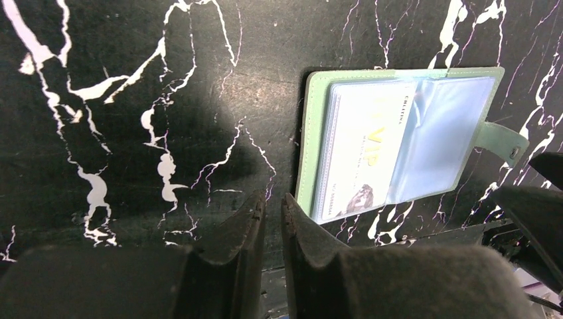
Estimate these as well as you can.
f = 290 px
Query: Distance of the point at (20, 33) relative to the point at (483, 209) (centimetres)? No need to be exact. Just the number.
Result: 38
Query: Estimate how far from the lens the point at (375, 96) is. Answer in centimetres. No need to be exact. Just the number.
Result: 17
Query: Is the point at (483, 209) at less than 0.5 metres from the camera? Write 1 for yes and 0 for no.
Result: 1
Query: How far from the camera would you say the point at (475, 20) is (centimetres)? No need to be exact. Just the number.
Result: 18
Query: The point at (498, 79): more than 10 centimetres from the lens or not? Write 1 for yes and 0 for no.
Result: 1
